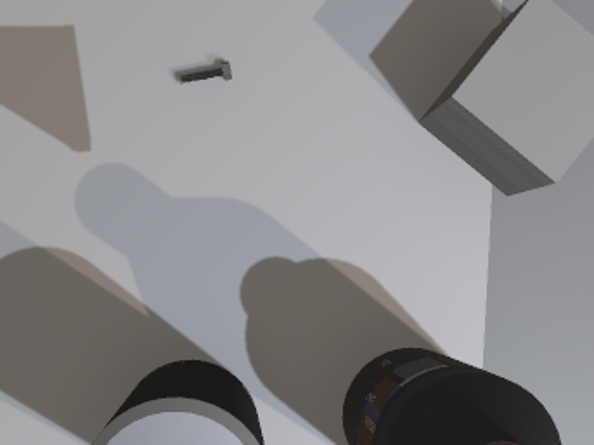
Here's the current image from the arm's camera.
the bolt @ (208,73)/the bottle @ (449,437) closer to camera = the bottle
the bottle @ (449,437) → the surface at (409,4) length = 21.9 centimetres
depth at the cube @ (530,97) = 33.7 centimetres
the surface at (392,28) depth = 39.2 centimetres
